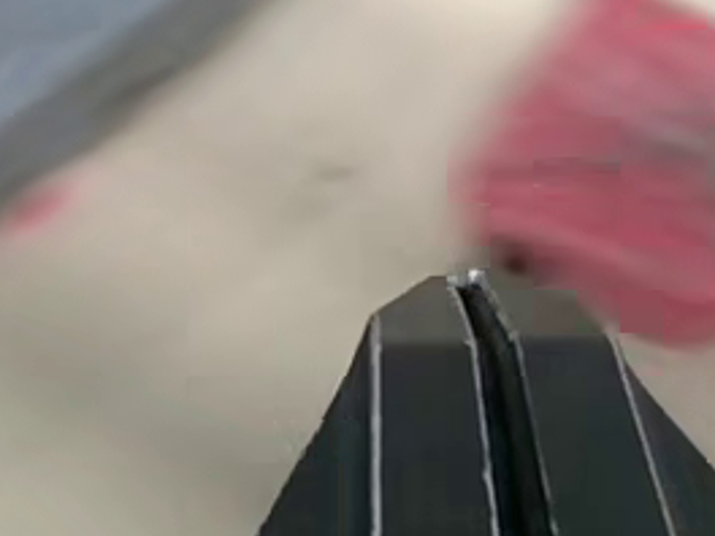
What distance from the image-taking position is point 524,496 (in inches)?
2.55

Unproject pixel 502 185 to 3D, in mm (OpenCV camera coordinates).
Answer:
(23, -13, 170)

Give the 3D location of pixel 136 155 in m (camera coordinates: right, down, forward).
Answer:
(-0.040, -0.021, 0.194)

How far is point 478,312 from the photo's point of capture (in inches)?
3.25

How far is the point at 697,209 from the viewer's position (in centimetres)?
16.8

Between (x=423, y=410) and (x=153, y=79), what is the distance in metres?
0.14

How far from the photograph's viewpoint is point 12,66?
0.643ft

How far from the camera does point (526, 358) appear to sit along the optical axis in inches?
2.84

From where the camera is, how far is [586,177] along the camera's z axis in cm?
17.2

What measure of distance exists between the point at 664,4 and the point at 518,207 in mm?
51

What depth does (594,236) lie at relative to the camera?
16.6 cm

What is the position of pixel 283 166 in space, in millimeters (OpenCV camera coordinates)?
(-14, -18, 192)

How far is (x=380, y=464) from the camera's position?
6.6 cm

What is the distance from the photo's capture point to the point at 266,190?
18.9cm
